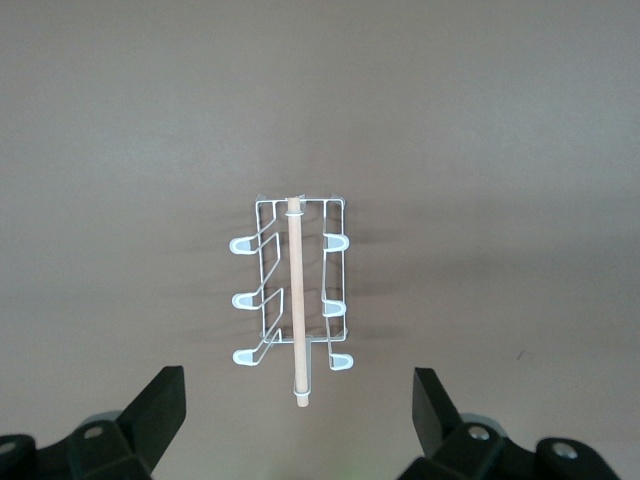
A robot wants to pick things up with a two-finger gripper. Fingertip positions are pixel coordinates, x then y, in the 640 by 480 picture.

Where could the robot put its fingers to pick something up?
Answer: [[284, 300], [313, 300]]

